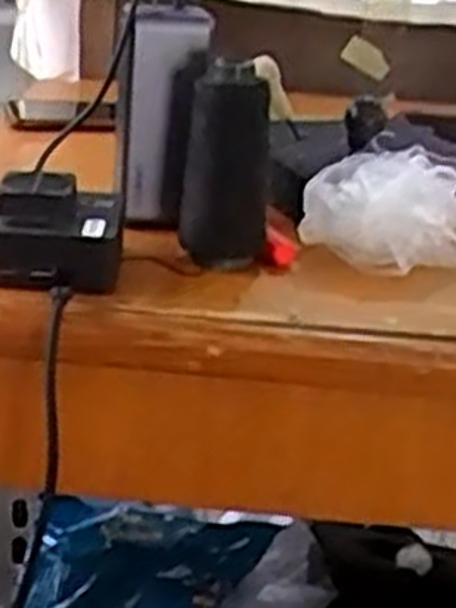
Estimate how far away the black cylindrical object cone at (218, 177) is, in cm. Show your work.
Edge pixels: (232, 61), (221, 270)
Real size ≈ 11.8 cm
Size in the image = sqrt((232 - 221)^2 + (270 - 61)^2) = 209 px
Focal length ≈ 1110 px
Depth = focal length * real size / size in the image = 1110 * 11.8 / 209 = 62.7 cm
